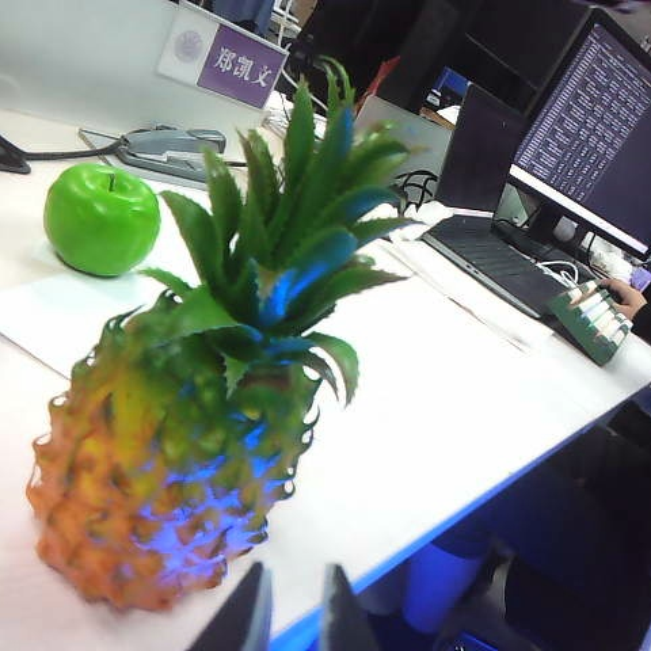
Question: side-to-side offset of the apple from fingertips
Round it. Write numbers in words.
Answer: Left seventeen centimetres

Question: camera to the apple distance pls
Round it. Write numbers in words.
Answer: Forty-three centimetres

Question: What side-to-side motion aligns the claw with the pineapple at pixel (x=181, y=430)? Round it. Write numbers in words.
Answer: Left five centimetres

